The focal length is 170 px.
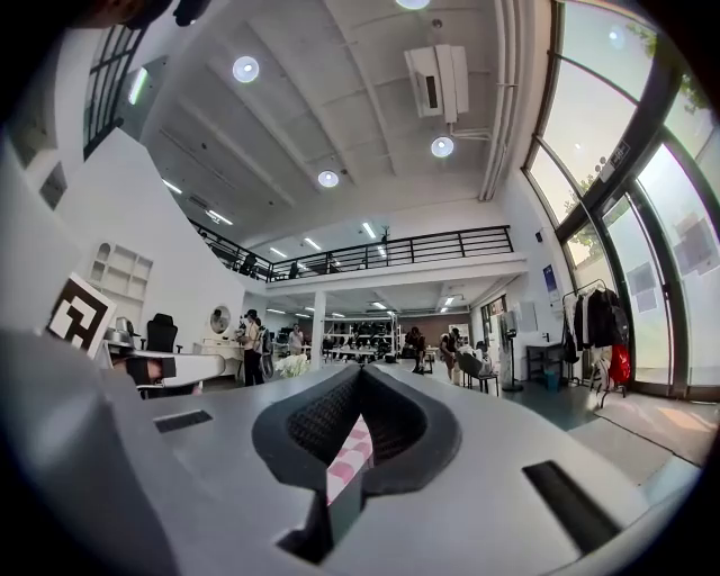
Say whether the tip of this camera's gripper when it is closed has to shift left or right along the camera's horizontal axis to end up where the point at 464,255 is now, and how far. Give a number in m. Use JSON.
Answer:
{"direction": "right", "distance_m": 2.577}

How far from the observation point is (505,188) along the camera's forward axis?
324.9 centimetres

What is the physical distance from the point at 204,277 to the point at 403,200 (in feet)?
18.292

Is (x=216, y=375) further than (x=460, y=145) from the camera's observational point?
No

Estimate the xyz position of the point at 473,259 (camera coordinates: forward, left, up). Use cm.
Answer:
(352.3, -255.8, 52.2)

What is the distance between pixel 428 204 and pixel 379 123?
2.654m

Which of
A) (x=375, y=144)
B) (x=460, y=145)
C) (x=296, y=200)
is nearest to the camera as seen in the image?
(x=460, y=145)

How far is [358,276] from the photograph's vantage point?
4481mm

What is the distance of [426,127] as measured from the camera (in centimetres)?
334.7

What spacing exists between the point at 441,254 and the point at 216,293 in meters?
5.306

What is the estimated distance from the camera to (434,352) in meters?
6.105

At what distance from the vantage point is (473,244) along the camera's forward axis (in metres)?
3.896

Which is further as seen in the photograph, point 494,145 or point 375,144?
point 375,144

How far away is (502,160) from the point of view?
271.3 cm

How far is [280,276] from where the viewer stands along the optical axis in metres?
6.254

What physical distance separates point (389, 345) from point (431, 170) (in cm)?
531.1

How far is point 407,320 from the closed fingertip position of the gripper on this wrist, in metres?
7.295

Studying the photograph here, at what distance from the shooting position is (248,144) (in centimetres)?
399.2

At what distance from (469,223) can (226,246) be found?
7.498 m

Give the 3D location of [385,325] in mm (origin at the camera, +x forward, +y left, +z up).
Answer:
(4302, -595, -1133)

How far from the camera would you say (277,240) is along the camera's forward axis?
6720mm

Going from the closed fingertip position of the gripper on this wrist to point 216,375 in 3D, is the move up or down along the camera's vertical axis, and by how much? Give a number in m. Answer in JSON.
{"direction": "down", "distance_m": 1.800}

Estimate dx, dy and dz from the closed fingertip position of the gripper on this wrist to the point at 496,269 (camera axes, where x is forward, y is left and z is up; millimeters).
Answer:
(3219, -3095, 339)

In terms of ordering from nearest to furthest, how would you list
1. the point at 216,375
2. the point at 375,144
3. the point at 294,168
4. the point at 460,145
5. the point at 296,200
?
1. the point at 216,375
2. the point at 460,145
3. the point at 375,144
4. the point at 294,168
5. the point at 296,200

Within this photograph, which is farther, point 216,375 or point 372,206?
point 372,206

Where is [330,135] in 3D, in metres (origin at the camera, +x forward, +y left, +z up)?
(3.940, 0.916, 4.176)

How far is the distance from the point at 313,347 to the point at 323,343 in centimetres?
31.7
